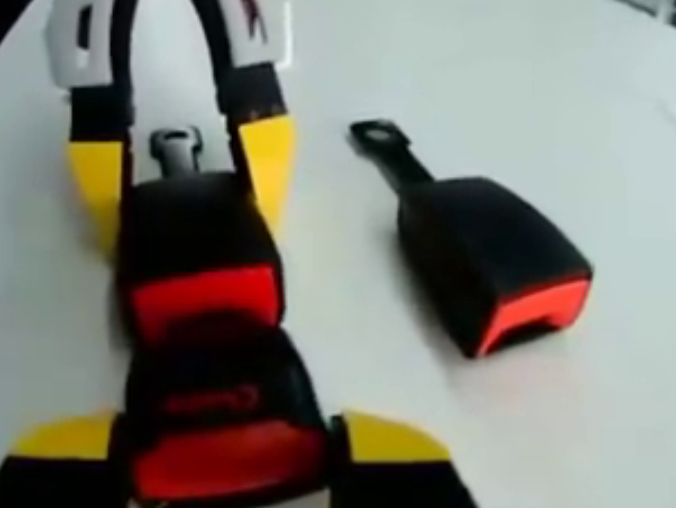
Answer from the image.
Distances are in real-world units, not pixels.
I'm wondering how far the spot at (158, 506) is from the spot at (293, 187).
6.2in.
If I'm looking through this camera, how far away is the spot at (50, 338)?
5.6in.
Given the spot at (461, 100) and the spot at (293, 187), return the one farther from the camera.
The spot at (461, 100).
